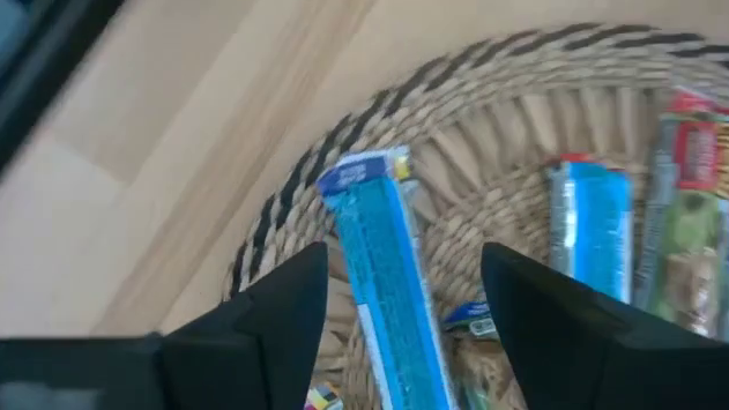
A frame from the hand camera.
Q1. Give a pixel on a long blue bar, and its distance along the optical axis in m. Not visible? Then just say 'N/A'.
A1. [387, 274], 0.134 m

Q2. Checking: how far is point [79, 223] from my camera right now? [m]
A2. around 0.146 m

